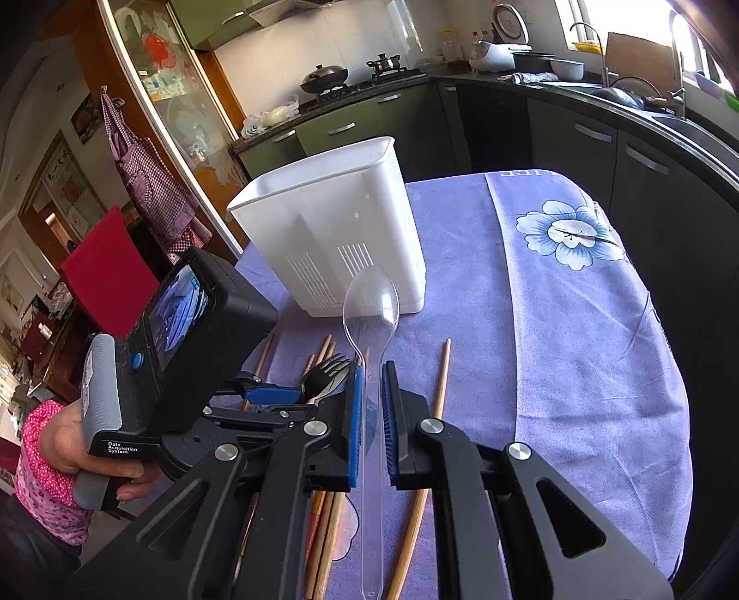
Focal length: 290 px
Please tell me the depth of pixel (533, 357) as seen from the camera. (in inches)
8.0 inches or so.
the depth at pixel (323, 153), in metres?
About 0.219 metres from the camera.
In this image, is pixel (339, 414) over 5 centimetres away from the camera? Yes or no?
yes
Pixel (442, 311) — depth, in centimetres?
The camera is 26.8 centimetres from pixel (442, 311).
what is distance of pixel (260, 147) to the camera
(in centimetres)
About 142.2 centimetres.
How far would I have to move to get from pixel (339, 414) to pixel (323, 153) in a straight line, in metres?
0.214 metres
